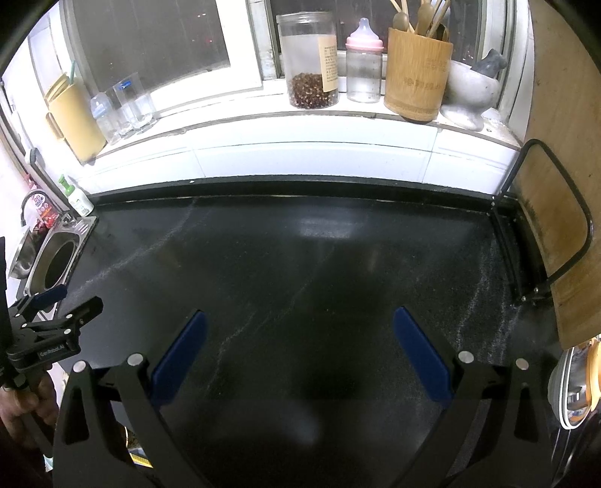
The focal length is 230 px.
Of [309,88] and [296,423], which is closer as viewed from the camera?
[296,423]

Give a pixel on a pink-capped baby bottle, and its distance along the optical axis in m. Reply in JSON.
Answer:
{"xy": [364, 62], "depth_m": 0.263}

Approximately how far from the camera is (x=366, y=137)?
1.112 ft

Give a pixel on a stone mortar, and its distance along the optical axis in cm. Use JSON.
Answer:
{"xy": [471, 92], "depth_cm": 21.6}

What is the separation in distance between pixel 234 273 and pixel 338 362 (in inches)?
8.39

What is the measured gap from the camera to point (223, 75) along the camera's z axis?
1.095ft

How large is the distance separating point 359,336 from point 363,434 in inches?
5.65

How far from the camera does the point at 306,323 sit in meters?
0.315

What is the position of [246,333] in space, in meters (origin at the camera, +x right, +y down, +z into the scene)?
(-0.081, 0.127, 0.312)

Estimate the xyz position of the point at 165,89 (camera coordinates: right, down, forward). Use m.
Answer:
(-0.298, -0.342, 0.347)

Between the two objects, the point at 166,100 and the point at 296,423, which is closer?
the point at 296,423

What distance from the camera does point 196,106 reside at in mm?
392

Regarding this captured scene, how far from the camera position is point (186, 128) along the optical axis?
0.352 metres

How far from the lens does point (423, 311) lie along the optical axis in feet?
0.998

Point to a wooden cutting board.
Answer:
(556,188)

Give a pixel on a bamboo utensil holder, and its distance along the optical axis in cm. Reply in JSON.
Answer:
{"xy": [419, 71], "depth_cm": 21.6}

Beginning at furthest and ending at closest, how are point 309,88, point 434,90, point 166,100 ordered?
1. point 166,100
2. point 309,88
3. point 434,90

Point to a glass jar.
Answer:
[310,60]

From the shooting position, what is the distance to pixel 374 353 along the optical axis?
28.2cm

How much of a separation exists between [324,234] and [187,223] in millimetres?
287

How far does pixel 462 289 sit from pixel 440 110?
12.03 inches

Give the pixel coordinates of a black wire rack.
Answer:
[541, 225]

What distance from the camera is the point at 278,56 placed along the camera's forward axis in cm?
32.4
